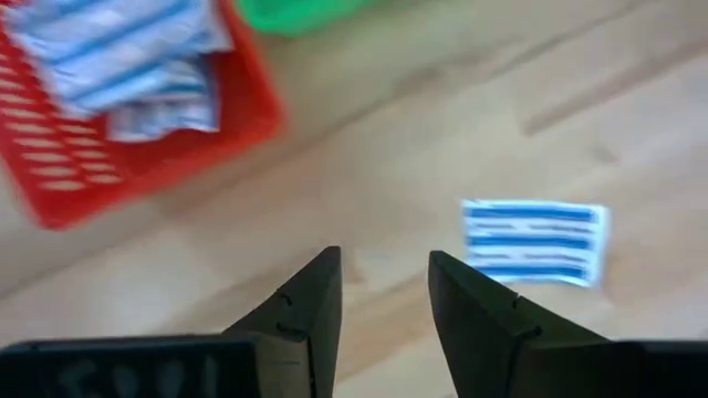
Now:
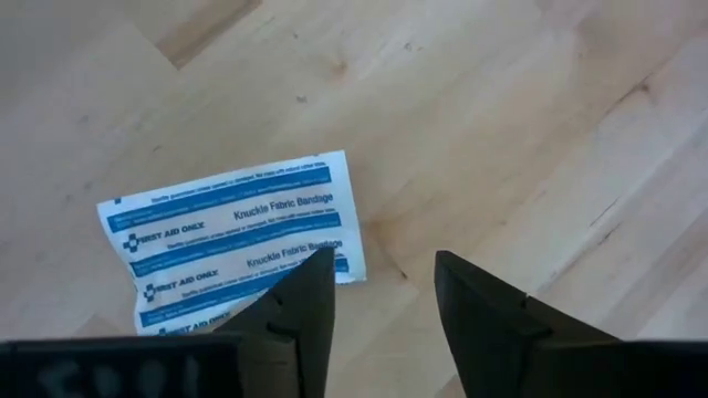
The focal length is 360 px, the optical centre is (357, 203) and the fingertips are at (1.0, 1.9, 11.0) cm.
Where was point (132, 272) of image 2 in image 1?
[467, 242]
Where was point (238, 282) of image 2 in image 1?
[519, 266]
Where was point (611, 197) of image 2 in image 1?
out of view
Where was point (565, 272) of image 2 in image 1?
out of view
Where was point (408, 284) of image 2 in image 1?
[606, 300]
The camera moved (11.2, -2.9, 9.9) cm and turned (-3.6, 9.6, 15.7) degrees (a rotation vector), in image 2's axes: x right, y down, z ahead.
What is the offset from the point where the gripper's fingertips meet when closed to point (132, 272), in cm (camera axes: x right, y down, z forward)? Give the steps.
Same point in image 1: (467, 242)
Lens distortion: small
Corrected for the turn = (467, 242) rotated by (3.6, -9.6, -15.7) degrees = (407, 197)
Shift in x = 407 - 132 = 275 px
Pixels from centre = 407 - 357 = 50 px
Depth = (focal length * move right - pixels from centre * move ahead) / shift = (360 * 11.2 - 50 * 9.9) / 275 = (4032 - 495) / 275 = 3537 / 275 = 12.9 cm
Right of the camera = (x - centre x) * depth / focal length = (132 - 357) * 12.9 / 360 = -8.1 cm
Down from the camera = (y - centre y) * depth / focal length = (272 - 203) * 12.9 / 360 = 2.5 cm
Offset = (right, down, depth) - fingertips = (-8.1, 2.5, 12.9) - (1.0, 1.9, 11.0) = (-9.1, 0.6, 1.9) cm
Between the fingers? no
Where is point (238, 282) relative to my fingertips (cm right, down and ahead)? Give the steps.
Same point in image 1: (519, 266)
Lens distortion: small
Corrected for the turn = (519, 266) rotated by (3.6, -9.6, -15.7) degrees = (458, 205)
Shift in x = 458 - 238 = 220 px
Pixels from centre = 458 - 357 = 101 px
Depth = (focal length * move right - pixels from centre * move ahead) / shift = (360 * 11.2 - 101 * 9.9) / 220 = (4032 - 999.9) / 220 = 3032.1 / 220 = 13.8 cm
Right of the camera = (x - centre x) * depth / focal length = (238 - 357) * 13.8 / 360 = -4.6 cm
Down from the camera = (y - centre y) * depth / focal length = (282 - 203) * 13.8 / 360 = 3.0 cm
Offset = (right, down, depth) - fingertips = (-4.6, 3.0, 13.8) - (1.0, 1.9, 11.0) = (-5.6, 1.1, 2.8) cm
Between the fingers? no
